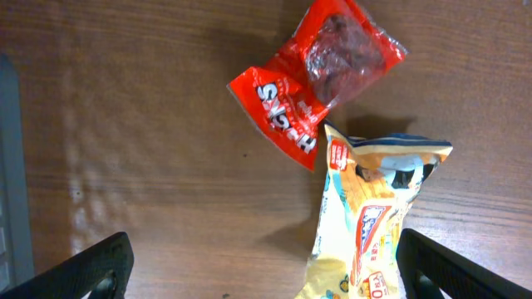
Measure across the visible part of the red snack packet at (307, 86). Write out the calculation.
True size ≈ 14.0 cm
Opposite edges: (264, 133), (370, 19)
Apparent size = sqrt((370 - 264)^2 + (133 - 19)^2) = 156 px
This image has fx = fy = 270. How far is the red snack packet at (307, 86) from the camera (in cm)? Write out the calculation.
Distance = focal length * true size / apparent size = 270 * 14.0 / 156 = 24.2 cm
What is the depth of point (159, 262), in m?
0.317
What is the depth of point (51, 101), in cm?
27.9
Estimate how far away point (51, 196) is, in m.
0.298
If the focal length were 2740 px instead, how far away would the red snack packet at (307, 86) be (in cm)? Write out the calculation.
Distance = focal length * true size / apparent size = 2740 * 14.0 / 156 = 245.9 cm
